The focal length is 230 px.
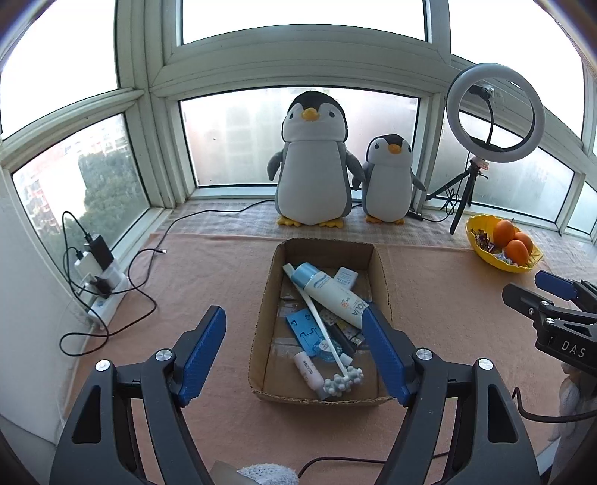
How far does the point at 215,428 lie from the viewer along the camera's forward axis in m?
0.22

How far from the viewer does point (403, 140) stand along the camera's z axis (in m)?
0.43

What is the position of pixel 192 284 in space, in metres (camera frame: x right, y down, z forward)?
(-0.193, 0.067, 0.403)

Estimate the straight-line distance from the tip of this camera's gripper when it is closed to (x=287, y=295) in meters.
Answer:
0.25

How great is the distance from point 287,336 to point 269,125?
0.49 meters

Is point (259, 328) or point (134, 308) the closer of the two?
point (259, 328)

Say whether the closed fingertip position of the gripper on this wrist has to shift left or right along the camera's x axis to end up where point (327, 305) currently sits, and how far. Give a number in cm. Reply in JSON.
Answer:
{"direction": "right", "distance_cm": 4.6}

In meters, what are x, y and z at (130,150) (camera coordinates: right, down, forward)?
(-0.440, -0.265, 0.464)

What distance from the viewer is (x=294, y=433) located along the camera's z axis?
21.6 cm

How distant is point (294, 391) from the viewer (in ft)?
0.84

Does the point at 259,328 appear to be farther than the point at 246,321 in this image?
No

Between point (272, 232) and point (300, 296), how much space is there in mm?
193

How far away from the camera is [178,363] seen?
6.9 centimetres

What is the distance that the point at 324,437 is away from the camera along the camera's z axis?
0.692 ft

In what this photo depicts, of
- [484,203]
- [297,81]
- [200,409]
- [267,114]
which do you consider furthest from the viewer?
[484,203]

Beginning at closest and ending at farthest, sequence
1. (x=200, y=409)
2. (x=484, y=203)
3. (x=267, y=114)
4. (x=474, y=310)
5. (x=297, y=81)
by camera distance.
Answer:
(x=200, y=409), (x=474, y=310), (x=297, y=81), (x=267, y=114), (x=484, y=203)

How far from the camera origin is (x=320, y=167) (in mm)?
453

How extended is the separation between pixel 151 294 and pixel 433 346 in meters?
0.51

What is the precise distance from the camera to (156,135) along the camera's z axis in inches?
18.98

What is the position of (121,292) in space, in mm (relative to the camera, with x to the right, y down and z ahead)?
(-341, 86, 355)

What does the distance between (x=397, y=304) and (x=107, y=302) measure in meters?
0.54

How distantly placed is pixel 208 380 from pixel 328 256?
28.7 cm

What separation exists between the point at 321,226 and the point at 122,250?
0.49 m

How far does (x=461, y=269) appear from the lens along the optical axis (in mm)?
406

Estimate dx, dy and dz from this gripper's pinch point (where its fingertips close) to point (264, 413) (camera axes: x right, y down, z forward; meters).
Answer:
(-0.038, 0.175, 0.107)

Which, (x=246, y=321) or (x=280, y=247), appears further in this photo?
(x=280, y=247)

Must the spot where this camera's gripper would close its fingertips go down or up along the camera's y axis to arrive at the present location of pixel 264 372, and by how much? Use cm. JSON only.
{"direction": "down", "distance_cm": 13.1}
